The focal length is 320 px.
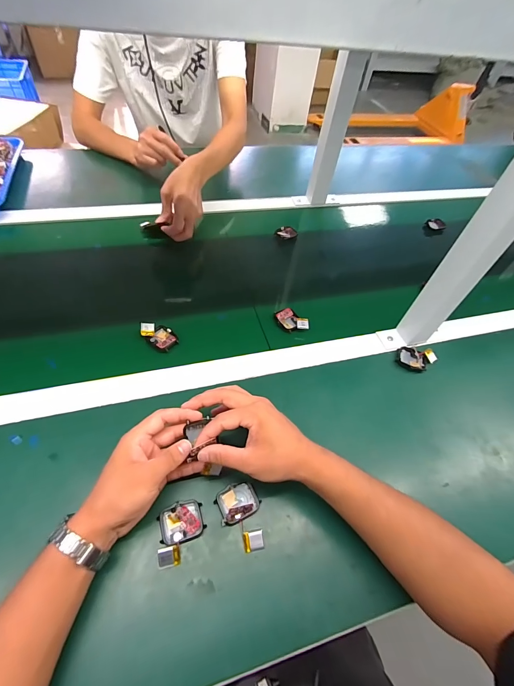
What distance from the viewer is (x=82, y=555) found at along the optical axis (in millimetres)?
284

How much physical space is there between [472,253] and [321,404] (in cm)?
27.4

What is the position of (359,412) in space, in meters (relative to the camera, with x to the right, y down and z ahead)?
(0.149, 0.101, 0.470)

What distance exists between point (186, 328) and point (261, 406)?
0.223 metres

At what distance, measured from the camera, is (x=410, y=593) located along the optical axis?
0.319 m

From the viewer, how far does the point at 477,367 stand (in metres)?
0.526

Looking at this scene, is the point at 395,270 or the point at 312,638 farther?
the point at 395,270

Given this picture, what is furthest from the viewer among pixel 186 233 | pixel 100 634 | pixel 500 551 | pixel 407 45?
pixel 186 233

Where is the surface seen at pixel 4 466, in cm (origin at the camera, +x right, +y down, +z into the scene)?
(-28.4, 13.8, 36.4)

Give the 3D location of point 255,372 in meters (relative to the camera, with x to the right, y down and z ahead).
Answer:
(-0.002, 0.043, 0.481)

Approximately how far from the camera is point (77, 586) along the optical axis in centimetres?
28.0

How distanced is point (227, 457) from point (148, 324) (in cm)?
25.7

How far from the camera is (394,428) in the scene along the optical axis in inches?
18.09

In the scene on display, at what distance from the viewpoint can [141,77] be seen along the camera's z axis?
80.1 centimetres

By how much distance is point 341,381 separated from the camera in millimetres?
483

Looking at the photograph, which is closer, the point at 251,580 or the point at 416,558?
the point at 416,558

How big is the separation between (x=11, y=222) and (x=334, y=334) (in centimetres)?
69.8

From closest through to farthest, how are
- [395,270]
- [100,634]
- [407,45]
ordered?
[407,45] < [100,634] < [395,270]

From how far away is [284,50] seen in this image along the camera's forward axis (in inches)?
77.51

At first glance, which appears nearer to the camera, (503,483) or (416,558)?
(416,558)

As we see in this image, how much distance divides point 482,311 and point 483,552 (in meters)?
0.758

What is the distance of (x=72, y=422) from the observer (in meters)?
0.410

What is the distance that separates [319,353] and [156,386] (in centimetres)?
25.2
